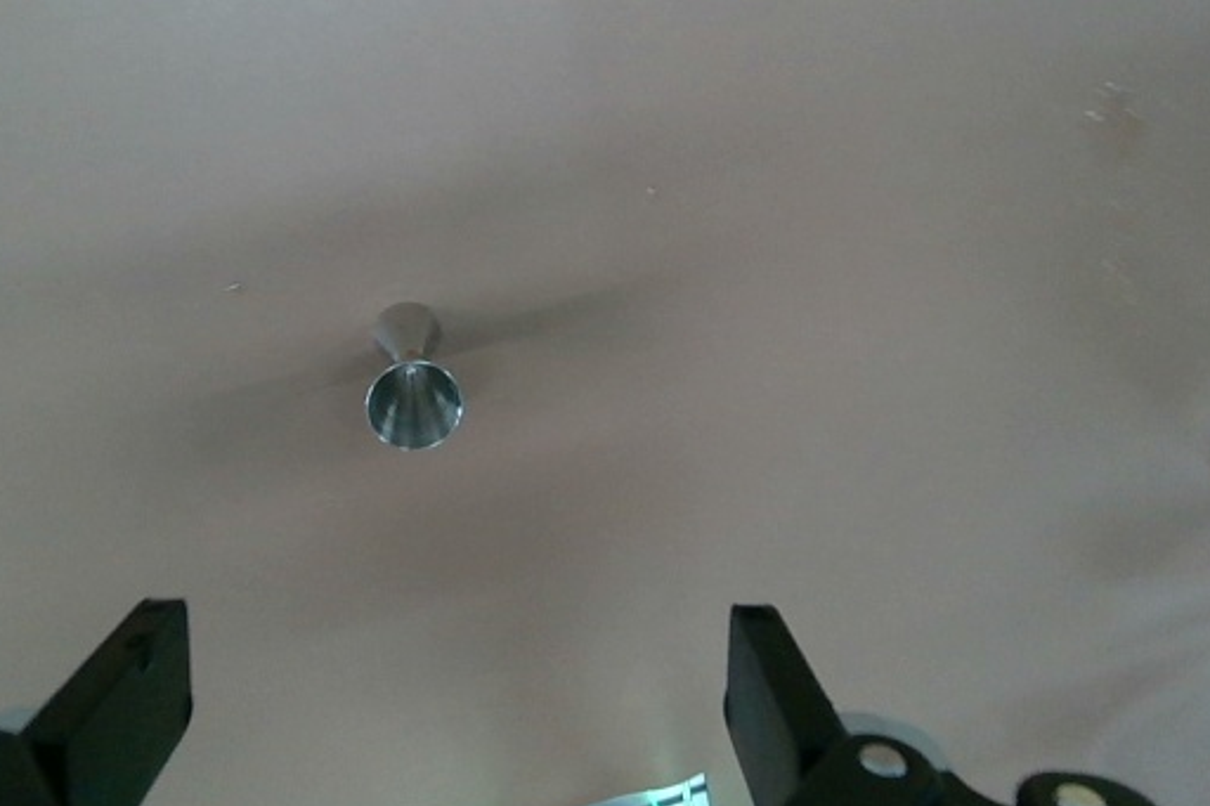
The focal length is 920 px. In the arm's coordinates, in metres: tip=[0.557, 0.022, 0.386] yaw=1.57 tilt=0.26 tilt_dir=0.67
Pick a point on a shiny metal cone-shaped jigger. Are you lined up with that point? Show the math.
Shiny metal cone-shaped jigger: pixel (414, 405)
Where the gripper would land: (393, 192)
Error right in the image: about 0.002 m
Error up in the image: about -0.090 m
Image right, in the arm's axes = (cos(yaw), sin(yaw)) = (cos(1.57), sin(1.57)) = (0.001, 1.000)
Image up, in the arm's axes = (-sin(yaw), cos(yaw)) = (-1.000, 0.001)
Move = error right * image right + error up * image up = 0.002 * (0.001, 1.000) + (-0.090) * (-1.000, 0.001) = (0.090, 0.002) m
Target = tip + move = (0.557, 0.022) + (0.090, 0.002) = (0.647, 0.024) m
Distance to move = sqrt(0.090^2 + 0.002^2) = 0.090 m
Lined up (within 0.02 m)? 0.090 >= 0.02, so no
